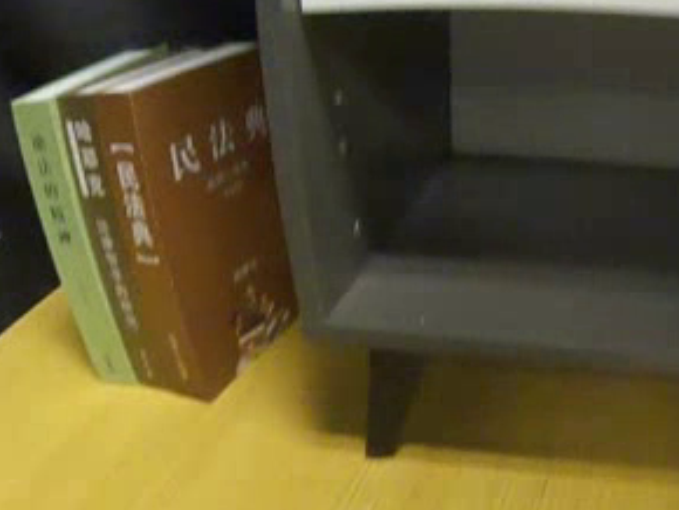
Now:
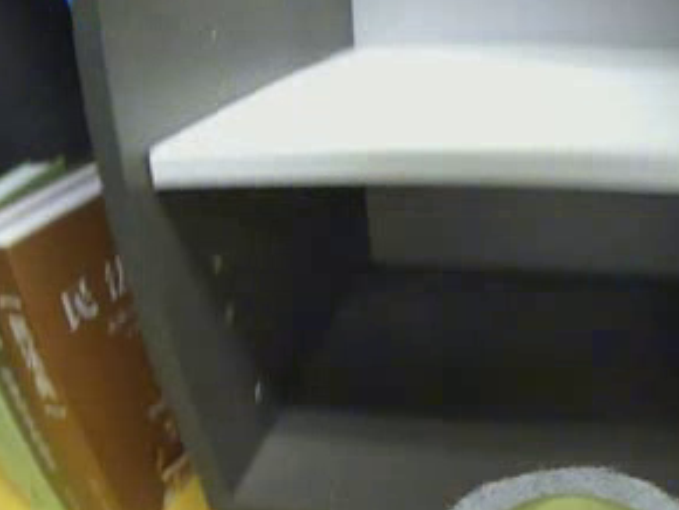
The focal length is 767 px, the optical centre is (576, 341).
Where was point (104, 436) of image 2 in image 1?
[190, 291]
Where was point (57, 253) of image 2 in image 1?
[172, 106]
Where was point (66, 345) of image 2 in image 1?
[168, 195]
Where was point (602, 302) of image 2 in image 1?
[669, 191]
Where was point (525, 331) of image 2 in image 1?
[599, 208]
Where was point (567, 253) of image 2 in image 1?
[635, 153]
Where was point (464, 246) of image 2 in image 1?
[539, 144]
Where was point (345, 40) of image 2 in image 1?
out of view
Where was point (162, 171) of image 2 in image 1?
out of view
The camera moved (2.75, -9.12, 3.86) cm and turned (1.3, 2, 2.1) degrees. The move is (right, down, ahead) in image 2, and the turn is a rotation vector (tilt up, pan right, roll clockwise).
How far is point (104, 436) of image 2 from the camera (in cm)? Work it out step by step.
Same point in image 1: (190, 291)
Lens distortion: too large to triangulate
Depth by eye ≈ 43.7 cm
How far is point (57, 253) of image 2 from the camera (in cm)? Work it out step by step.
Same point in image 1: (172, 106)
Lens distortion: too large to triangulate
Depth by eye ≈ 38.0 cm
